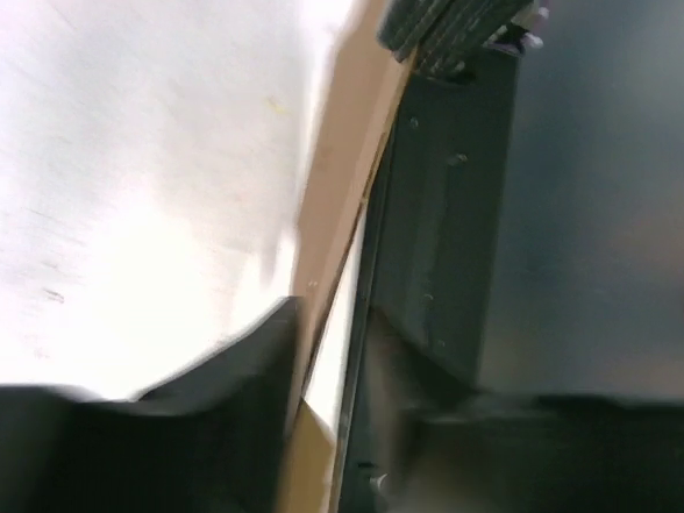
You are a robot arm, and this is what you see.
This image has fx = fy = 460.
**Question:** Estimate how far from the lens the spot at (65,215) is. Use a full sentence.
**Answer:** In camera coordinates, the spot at (65,215) has a depth of 40.1 cm.

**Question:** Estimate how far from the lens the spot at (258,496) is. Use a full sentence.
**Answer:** In camera coordinates, the spot at (258,496) has a depth of 8.3 cm.

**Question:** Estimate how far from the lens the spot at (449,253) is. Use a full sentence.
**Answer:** In camera coordinates, the spot at (449,253) has a depth of 49.1 cm.

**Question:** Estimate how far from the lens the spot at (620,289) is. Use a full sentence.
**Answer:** In camera coordinates, the spot at (620,289) has a depth of 54.5 cm.

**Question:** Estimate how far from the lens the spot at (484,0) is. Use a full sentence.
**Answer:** In camera coordinates, the spot at (484,0) has a depth of 9.1 cm.

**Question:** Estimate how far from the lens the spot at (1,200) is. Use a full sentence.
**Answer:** In camera coordinates, the spot at (1,200) has a depth of 39.0 cm.

